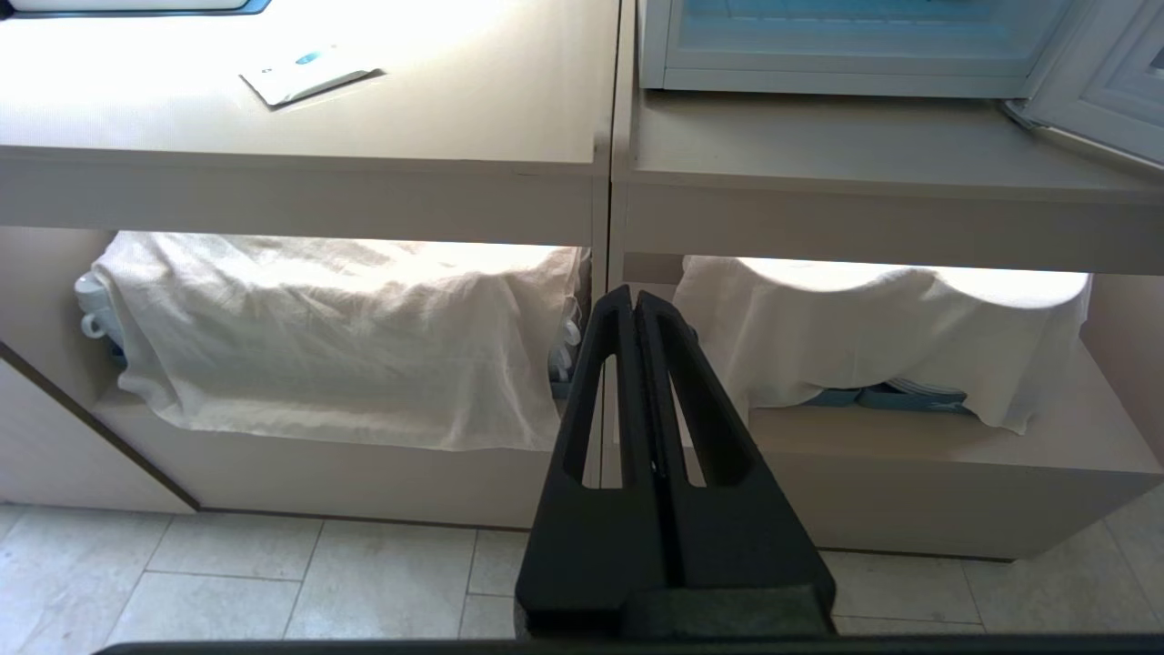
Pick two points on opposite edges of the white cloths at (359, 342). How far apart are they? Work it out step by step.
Actual size ≈ 73.4 cm
Edge pixels: (85, 333), (563, 350)
Size in pixels = √((563 − 85)² + (350 − 333)²) = 478 px
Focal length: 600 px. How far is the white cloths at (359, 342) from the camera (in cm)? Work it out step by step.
Distance from the camera = focal length × actual size / size in pixels = 600 × 73.4 / 478 = 92.1 cm
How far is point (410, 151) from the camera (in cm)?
53.1
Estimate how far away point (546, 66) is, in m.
0.630
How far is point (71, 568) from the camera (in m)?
1.197
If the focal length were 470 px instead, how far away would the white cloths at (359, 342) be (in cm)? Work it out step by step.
Distance from the camera = focal length × actual size / size in pixels = 470 × 73.4 / 478 = 72.2 cm
